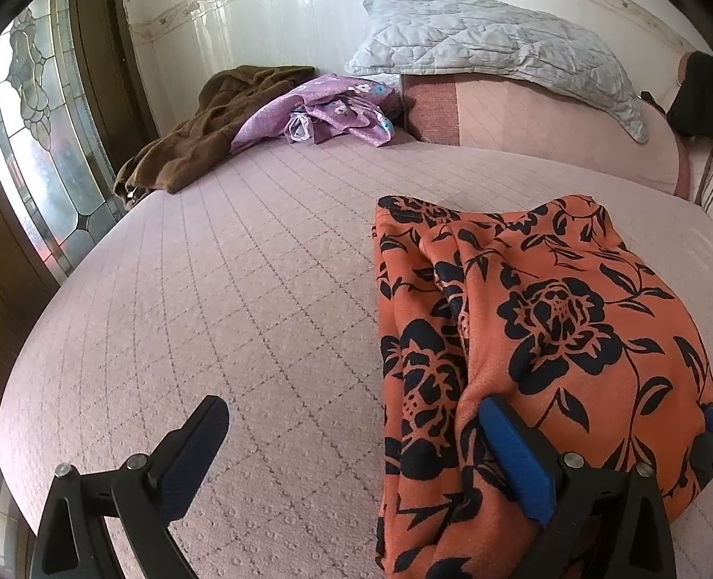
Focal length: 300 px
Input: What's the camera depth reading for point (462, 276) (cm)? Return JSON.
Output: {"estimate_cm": 14.2}
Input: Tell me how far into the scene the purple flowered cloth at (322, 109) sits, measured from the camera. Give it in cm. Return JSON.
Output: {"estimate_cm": 43.3}
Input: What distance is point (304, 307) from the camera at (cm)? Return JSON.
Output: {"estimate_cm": 21.0}
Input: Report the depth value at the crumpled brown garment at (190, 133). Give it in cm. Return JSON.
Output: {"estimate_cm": 47.4}
